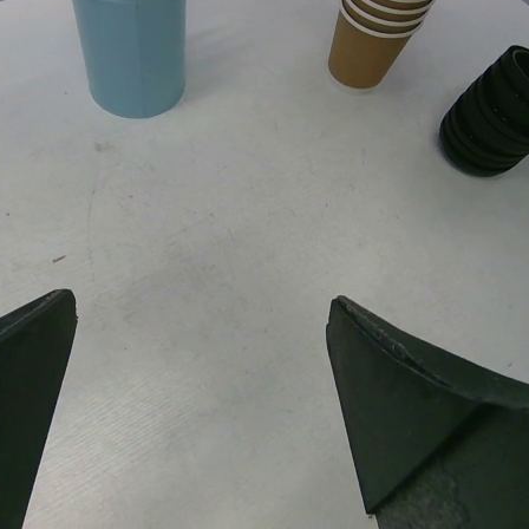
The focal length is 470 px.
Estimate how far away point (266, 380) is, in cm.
38.1
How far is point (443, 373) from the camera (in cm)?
8.3
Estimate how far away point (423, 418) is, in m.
0.080
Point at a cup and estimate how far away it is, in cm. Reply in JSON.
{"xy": [131, 20], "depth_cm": 38.8}
